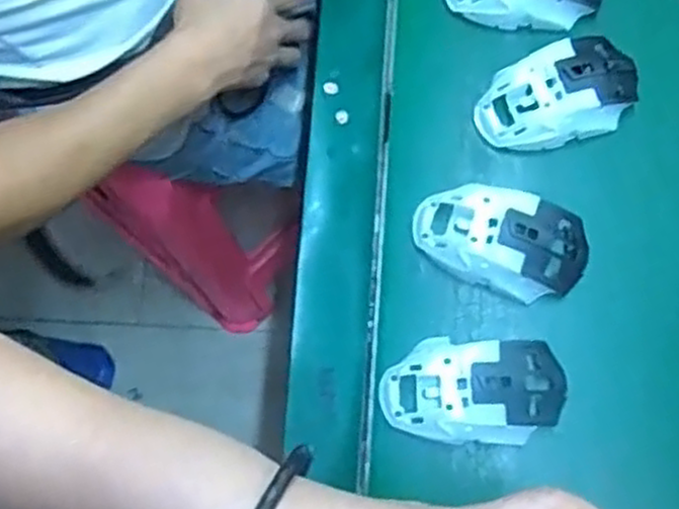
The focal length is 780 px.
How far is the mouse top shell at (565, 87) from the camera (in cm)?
54.9
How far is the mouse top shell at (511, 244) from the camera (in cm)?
52.3
